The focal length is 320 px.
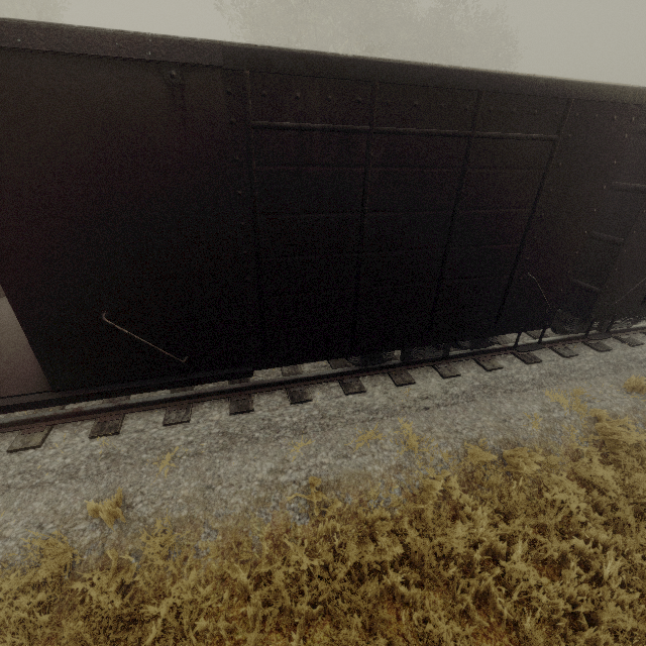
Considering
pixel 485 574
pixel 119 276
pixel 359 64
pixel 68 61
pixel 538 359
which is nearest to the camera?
pixel 68 61

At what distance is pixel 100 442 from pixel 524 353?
327 inches

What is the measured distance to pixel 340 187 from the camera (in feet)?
12.5

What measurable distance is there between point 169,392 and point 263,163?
4.44m

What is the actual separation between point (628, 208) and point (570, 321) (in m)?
2.53

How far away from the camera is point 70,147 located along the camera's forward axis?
2949 mm

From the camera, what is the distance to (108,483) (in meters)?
4.48

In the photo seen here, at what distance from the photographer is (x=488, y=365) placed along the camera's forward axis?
6.82m

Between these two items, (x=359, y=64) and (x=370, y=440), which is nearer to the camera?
(x=359, y=64)

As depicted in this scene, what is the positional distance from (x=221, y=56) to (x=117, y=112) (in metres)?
1.07

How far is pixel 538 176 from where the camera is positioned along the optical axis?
446cm

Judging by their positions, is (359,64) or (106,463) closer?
(359,64)

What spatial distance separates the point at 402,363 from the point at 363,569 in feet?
11.7

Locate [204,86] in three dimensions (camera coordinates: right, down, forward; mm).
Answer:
(-1103, -2201, 3004)

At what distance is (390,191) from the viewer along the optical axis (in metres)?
3.99

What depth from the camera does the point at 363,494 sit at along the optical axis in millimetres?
4633

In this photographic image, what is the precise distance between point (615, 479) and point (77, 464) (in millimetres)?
8209

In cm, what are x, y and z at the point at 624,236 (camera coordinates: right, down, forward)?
(522, -150, 560)

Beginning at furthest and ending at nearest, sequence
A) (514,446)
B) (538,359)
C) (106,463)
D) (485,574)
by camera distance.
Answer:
(538,359) > (514,446) > (106,463) > (485,574)

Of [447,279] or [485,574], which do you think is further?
[447,279]

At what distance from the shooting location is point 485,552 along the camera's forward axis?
13.9ft

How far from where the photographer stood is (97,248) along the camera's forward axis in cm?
339
